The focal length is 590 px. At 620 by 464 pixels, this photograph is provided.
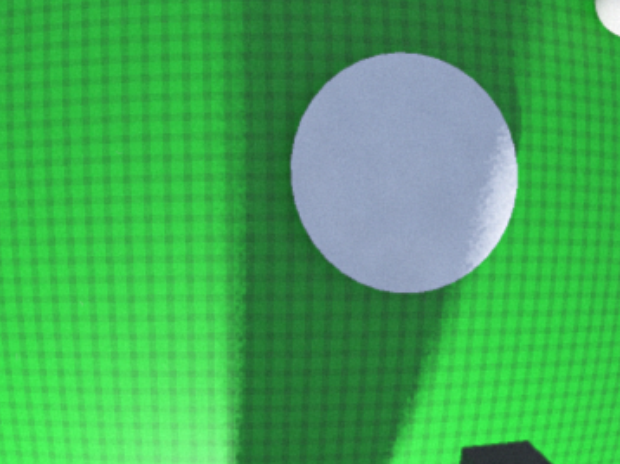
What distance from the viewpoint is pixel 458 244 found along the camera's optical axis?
35.7cm

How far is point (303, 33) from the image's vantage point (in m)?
0.34

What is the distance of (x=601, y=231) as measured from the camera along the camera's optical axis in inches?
15.12

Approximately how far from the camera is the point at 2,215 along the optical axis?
325 mm

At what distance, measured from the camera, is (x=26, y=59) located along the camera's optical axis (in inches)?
12.54

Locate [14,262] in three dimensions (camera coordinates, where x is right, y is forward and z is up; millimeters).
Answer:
(-179, 329, -16)

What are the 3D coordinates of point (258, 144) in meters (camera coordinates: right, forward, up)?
(-0.029, 0.345, 0.051)

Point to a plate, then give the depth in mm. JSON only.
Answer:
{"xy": [404, 172], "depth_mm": 355}

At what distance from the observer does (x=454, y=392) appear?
1.245 feet

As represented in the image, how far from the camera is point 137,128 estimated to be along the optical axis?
13.12 inches

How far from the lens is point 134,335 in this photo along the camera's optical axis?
0.34m
